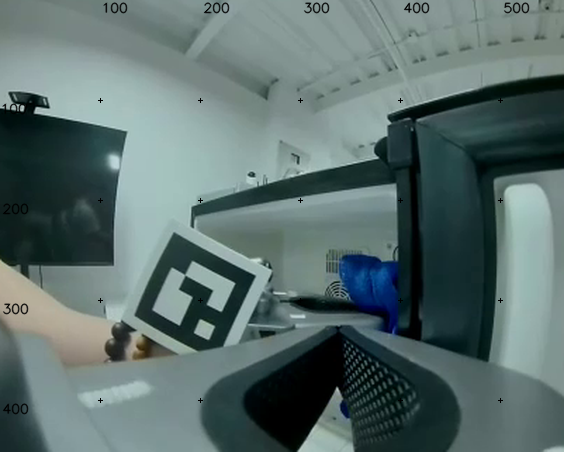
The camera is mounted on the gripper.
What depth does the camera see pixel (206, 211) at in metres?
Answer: 0.36 m
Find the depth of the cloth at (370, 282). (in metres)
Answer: 0.16 m
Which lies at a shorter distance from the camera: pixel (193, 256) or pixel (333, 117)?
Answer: pixel (193, 256)
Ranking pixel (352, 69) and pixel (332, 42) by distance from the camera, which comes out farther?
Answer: pixel (352, 69)
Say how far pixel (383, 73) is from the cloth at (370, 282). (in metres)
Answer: 2.51 m
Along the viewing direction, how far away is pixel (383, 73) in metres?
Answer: 1.78 m
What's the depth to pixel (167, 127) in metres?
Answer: 1.62 m
